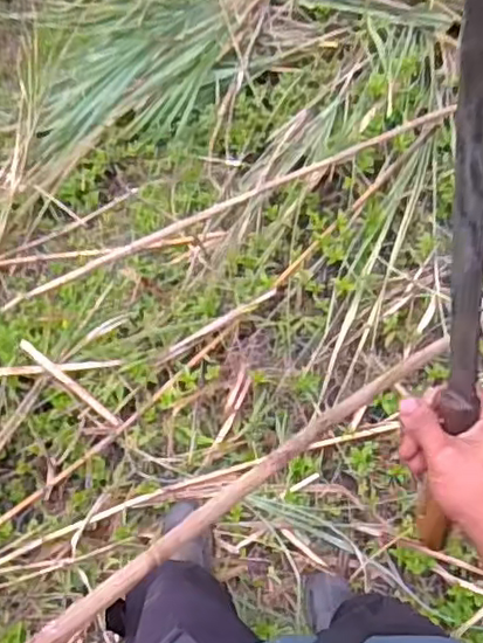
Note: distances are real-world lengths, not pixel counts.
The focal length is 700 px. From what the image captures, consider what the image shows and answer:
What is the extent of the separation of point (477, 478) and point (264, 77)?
2113 mm

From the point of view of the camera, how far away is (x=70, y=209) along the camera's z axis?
2.399 metres

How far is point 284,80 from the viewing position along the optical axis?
2.342m

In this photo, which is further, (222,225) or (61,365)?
(222,225)

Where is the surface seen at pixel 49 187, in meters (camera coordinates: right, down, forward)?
(-0.635, -0.423, 2.478)

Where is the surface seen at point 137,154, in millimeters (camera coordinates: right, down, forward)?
(-344, -528, 2496)

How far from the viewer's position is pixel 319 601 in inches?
50.84

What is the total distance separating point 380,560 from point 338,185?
0.972 metres

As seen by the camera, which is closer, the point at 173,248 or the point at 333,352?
the point at 333,352

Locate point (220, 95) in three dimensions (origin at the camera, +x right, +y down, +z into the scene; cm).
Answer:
(-6.8, -69.9, 246.1)

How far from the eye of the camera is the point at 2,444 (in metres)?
1.583

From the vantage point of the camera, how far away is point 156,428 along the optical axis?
1.492 m

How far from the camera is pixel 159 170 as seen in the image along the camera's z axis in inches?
93.63

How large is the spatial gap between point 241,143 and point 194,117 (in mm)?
247

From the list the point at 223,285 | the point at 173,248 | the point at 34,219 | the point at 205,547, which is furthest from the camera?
the point at 34,219

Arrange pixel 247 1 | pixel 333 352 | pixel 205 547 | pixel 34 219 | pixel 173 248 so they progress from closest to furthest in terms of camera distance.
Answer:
pixel 205 547, pixel 333 352, pixel 173 248, pixel 34 219, pixel 247 1

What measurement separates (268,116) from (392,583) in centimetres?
150.5

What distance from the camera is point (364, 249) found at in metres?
1.730

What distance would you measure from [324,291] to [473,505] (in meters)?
1.187

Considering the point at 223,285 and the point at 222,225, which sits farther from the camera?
the point at 222,225

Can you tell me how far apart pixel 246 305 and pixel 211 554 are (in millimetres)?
578

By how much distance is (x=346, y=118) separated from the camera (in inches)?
79.74

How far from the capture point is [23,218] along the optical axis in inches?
93.98
